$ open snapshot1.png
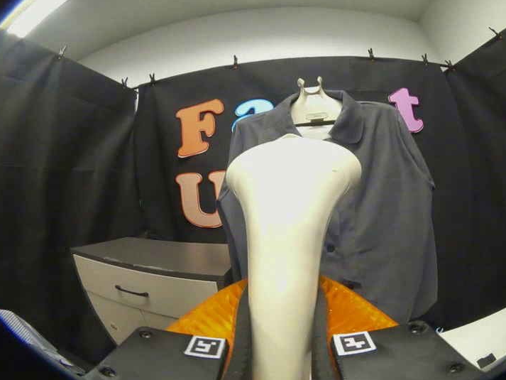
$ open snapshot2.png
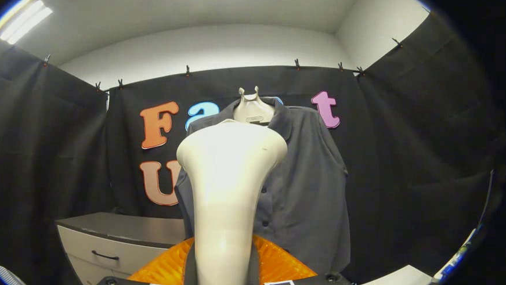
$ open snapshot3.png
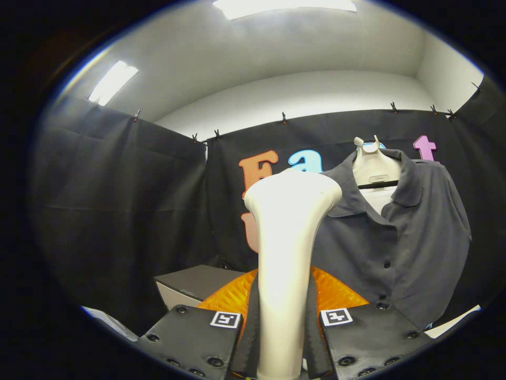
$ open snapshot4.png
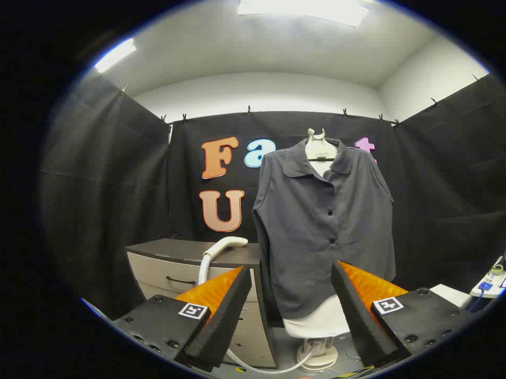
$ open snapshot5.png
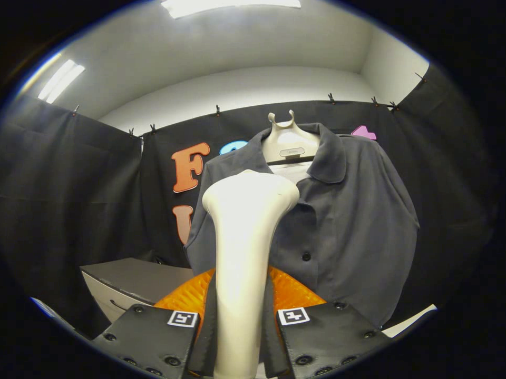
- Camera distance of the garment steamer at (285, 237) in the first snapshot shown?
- 4.5 inches
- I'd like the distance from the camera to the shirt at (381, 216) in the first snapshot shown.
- 17.7 inches
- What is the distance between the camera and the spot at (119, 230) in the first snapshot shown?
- 44.7 inches
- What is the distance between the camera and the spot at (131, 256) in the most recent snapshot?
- 34.2 inches
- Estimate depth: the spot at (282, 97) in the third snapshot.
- 59.2 inches
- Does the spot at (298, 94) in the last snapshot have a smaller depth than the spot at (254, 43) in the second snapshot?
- yep
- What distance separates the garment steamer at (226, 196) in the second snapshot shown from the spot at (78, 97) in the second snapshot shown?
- 58.3 inches
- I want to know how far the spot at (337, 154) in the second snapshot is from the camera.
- 21.0 inches
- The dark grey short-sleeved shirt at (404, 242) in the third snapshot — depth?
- 9.8 inches
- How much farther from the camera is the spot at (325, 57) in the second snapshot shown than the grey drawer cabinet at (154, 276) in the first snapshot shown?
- 47.7 inches
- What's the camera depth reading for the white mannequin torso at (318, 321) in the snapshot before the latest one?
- 16.4 inches
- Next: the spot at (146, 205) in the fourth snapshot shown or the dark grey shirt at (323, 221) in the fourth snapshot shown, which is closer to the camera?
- the dark grey shirt at (323, 221) in the fourth snapshot shown
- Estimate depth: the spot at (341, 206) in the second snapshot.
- 19.1 inches
